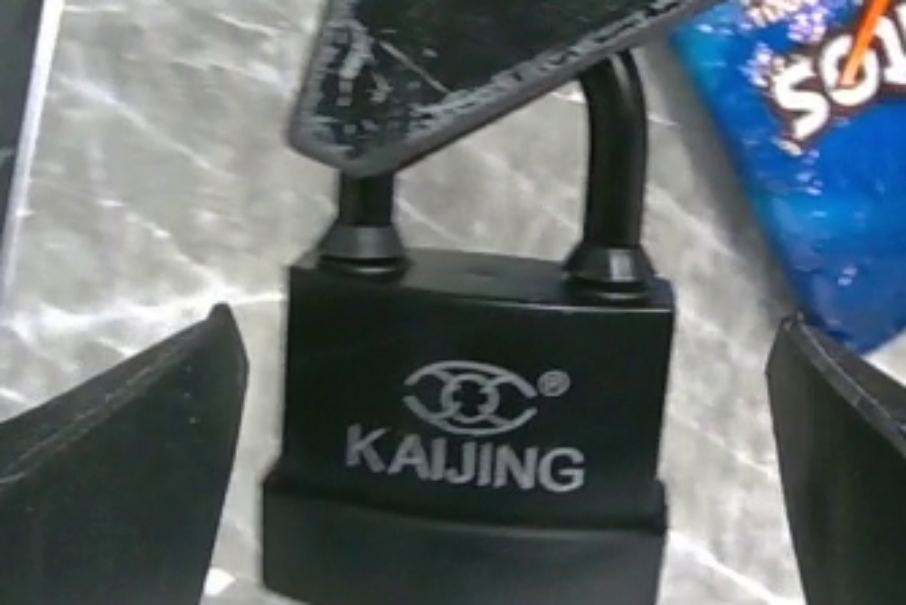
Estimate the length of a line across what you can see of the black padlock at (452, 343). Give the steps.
True size ≈ 4.9 cm
Endpoints: (287, 337), (667, 352)
Size in the image = √((667 - 287)² + (352 - 337)²) = 380 px
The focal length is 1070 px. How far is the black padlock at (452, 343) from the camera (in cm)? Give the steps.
Distance from the camera = focal length · true size / size in the image = 1070 · 4.9 / 380 = 13.8 cm
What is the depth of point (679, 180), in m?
0.397
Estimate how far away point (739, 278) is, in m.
0.410
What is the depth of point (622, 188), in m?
0.140
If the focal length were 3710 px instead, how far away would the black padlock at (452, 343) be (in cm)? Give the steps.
Distance from the camera = focal length · true size / size in the image = 3710 · 4.9 / 380 = 47.8 cm
